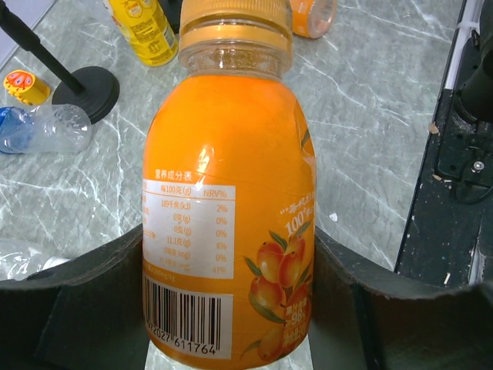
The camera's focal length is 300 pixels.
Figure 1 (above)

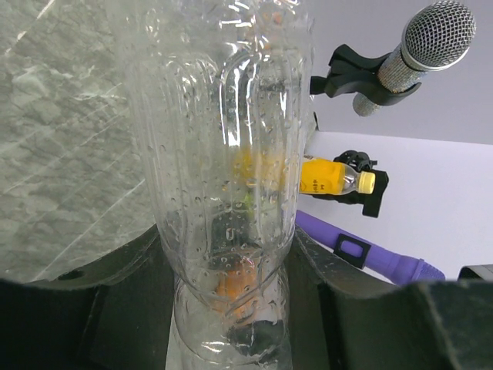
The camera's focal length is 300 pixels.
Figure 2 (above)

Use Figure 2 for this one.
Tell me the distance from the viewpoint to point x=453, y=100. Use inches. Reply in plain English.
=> 23.9 inches, roughly.
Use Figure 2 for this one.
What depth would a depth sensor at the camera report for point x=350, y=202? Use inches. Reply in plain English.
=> 20.3 inches from the camera.
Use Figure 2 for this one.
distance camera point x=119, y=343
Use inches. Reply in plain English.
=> That's 3.0 inches.
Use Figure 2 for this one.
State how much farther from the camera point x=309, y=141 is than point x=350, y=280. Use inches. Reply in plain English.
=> by 30.9 inches
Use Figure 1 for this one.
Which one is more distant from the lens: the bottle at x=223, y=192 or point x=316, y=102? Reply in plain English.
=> Point x=316, y=102 is further.
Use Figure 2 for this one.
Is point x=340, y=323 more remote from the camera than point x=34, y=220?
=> nope
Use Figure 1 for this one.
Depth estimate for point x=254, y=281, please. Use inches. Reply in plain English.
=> 3.3 inches.
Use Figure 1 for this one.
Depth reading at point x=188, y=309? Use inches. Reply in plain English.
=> That's 3.4 inches.
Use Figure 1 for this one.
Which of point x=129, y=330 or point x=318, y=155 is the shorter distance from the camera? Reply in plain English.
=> Pretty sure it's point x=129, y=330.
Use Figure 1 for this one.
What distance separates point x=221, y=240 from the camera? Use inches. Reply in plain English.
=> 3.3 inches or so.
